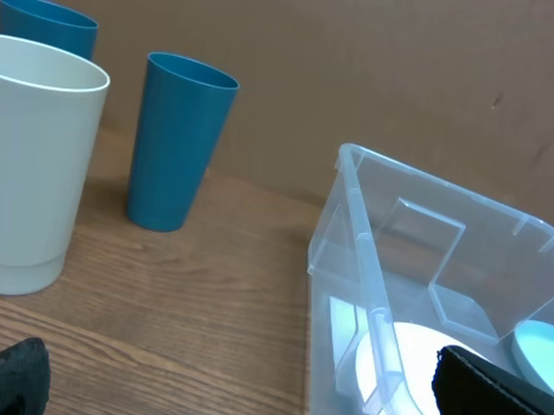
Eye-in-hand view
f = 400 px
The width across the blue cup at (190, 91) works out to 75 mm.
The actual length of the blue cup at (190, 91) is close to 180 mm.
